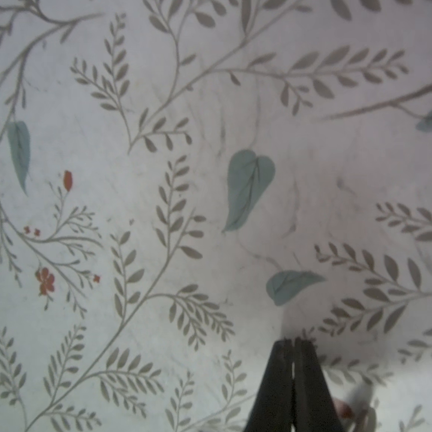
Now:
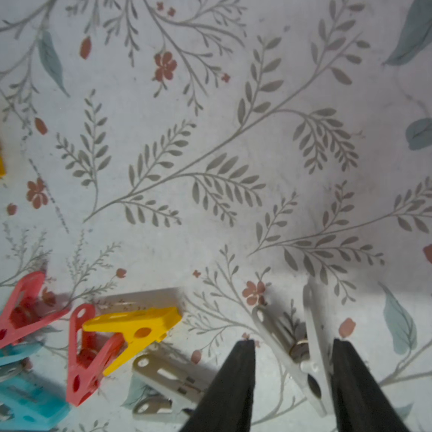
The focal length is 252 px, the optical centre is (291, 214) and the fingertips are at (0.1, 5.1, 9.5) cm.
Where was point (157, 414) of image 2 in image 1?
out of view
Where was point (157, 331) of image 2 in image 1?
out of view
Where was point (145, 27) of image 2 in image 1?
[20, 251]
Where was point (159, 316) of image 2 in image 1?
out of view
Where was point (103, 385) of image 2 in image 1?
out of view
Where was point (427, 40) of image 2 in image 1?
[253, 200]
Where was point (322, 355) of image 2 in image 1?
out of view
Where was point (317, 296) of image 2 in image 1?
out of view
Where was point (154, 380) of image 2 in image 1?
out of view
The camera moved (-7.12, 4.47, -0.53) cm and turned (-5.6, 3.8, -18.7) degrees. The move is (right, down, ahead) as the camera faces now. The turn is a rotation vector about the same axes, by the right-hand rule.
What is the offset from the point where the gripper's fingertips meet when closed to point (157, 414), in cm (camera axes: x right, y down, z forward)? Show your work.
Same point in image 1: out of view, so can't triangulate
Depth by eye ≈ 13.7 cm
Right of the camera ≈ -7.4 cm
Down from the camera ≈ 10.2 cm
Offset = (right, down, depth) − fingertips = (-7.4, 10.2, 13.7) − (0.1, 5.1, 9.5) = (-7.5, 5.1, 4.2) cm
If I closed now, would that point be between the fingertips? no
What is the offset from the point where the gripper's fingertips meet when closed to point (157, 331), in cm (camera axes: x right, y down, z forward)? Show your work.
Same point in image 1: out of view, so can't triangulate
Depth by eye ≈ 12.8 cm
Right of the camera ≈ -6.9 cm
Down from the camera ≈ 5.6 cm
Offset = (right, down, depth) − fingertips = (-6.9, 5.6, 12.8) − (0.1, 5.1, 9.5) = (-7.0, 0.5, 3.3) cm
If I closed now, would that point be between the fingertips? no
